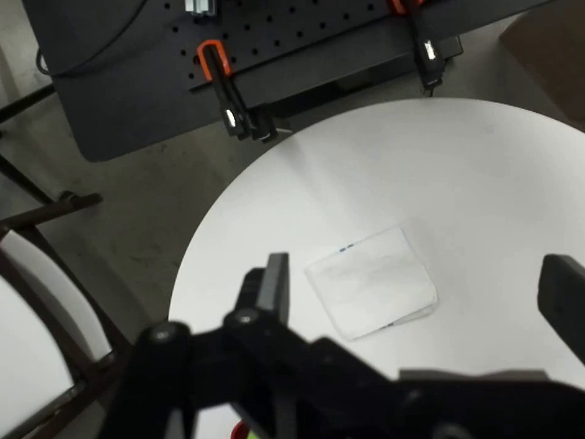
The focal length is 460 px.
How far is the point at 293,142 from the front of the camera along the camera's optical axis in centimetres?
74.0

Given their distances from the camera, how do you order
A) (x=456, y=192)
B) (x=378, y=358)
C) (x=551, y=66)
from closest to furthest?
(x=456, y=192), (x=378, y=358), (x=551, y=66)

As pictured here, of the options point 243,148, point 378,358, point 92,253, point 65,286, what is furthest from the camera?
point 92,253

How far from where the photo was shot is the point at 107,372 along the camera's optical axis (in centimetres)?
125.7

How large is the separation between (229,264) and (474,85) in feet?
3.170

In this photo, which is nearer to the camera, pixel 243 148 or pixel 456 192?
pixel 456 192

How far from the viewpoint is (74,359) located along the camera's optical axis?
1203 mm

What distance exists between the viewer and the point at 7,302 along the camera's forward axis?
1.114m

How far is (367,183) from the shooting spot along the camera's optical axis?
2.378 feet

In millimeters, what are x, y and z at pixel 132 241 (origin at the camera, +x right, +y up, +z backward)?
(-585, -82, -1728)

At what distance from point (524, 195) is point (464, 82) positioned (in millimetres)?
777

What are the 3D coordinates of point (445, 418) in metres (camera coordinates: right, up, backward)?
(0.026, -0.034, -0.075)

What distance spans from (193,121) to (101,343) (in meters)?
0.975

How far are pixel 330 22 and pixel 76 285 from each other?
3.770ft

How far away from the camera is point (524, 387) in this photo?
9.1 cm

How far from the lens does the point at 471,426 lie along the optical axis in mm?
75

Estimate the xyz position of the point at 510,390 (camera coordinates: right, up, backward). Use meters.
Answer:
(0.045, -0.035, -0.091)

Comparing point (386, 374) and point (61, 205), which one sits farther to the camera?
point (61, 205)

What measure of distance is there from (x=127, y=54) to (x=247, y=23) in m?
0.150

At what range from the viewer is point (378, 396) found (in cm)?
8.2

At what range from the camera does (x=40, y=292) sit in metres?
1.341

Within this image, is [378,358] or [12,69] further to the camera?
[12,69]

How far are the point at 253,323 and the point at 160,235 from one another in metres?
1.649
